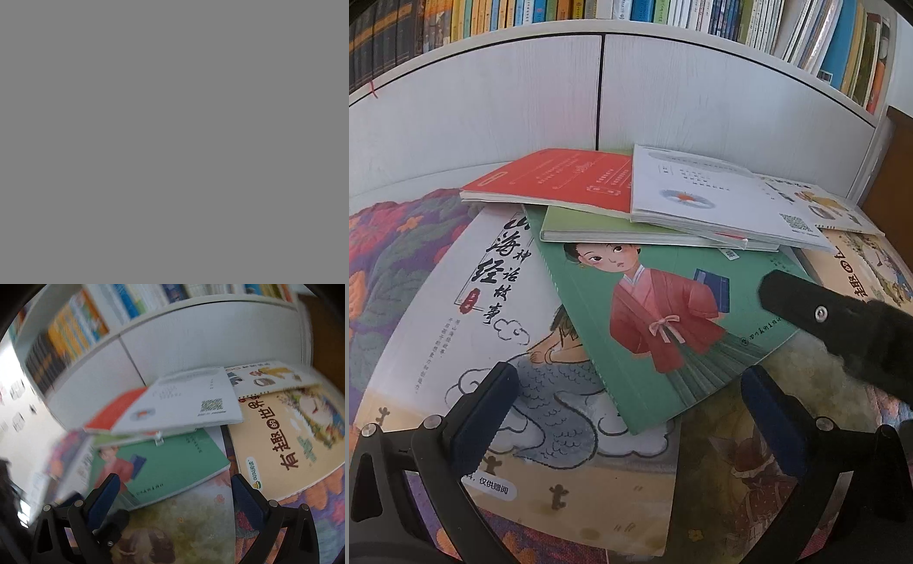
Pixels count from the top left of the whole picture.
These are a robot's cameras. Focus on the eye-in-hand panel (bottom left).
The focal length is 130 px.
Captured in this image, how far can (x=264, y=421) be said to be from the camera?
0.408 ft

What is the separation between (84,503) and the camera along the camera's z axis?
2.45 inches

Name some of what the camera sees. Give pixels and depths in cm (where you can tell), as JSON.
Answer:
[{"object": "green book", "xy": [168, 461], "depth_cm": 13.4}, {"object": "yellow book", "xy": [291, 439]}]

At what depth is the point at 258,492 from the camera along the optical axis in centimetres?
7.0

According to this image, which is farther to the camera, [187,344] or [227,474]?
[187,344]

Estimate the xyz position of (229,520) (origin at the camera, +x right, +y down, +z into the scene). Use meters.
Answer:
(0.045, 0.069, 0.085)

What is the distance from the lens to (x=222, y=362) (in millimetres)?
274

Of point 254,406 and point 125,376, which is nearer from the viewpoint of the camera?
point 254,406

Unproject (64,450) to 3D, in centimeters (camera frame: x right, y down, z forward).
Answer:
(-31.0, 4.2, 28.1)

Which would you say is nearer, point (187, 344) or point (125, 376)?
point (187, 344)

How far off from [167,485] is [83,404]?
0.46 metres

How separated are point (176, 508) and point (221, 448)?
7.4cm

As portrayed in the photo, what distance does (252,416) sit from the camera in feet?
0.44

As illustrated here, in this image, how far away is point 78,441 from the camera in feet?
0.90

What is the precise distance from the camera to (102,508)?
0.233ft

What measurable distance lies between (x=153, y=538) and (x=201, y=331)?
357mm

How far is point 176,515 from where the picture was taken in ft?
0.34

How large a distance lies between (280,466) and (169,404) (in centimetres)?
15.4
